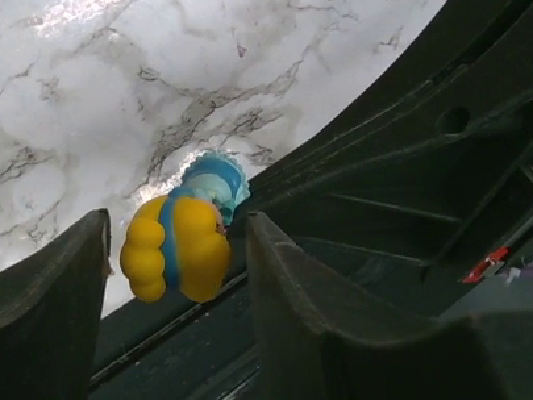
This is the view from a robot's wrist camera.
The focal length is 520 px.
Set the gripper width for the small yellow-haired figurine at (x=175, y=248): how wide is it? Around 2.5 cm.
